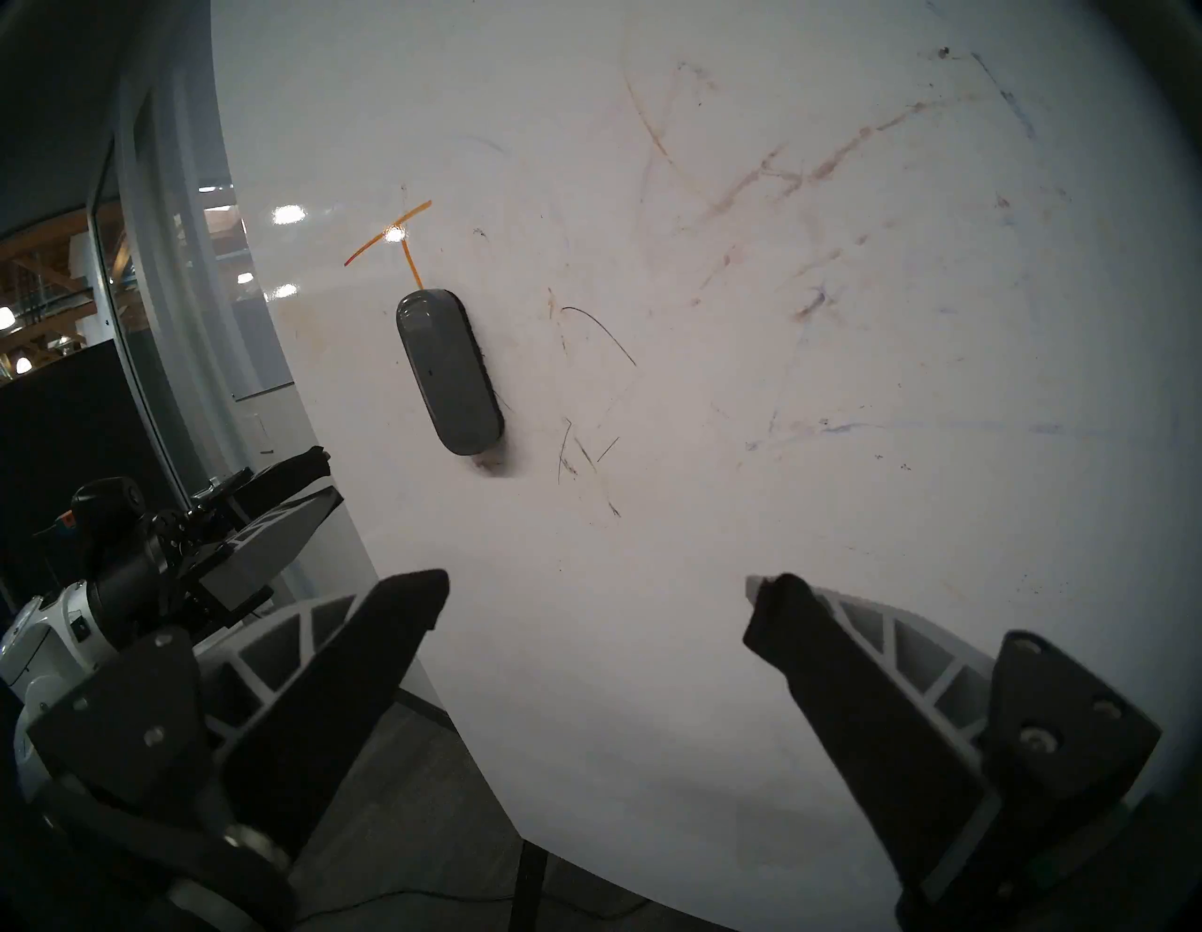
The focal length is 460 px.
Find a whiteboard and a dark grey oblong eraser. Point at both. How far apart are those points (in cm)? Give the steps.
Whiteboard: at (878, 347), depth ≈ 20.5 cm
Dark grey oblong eraser: at (432, 318), depth ≈ 31.1 cm
Difference in the image plane ≈ 25.2 cm
Depth difference = 31.1 − 20.5 = 10.6 cm
Distance = √(difference in the image plane² + depth difference²) = √(25.2² + 10.6²) = 27.3 cm
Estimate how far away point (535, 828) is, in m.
0.723
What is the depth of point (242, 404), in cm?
133.6
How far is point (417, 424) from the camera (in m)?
0.409
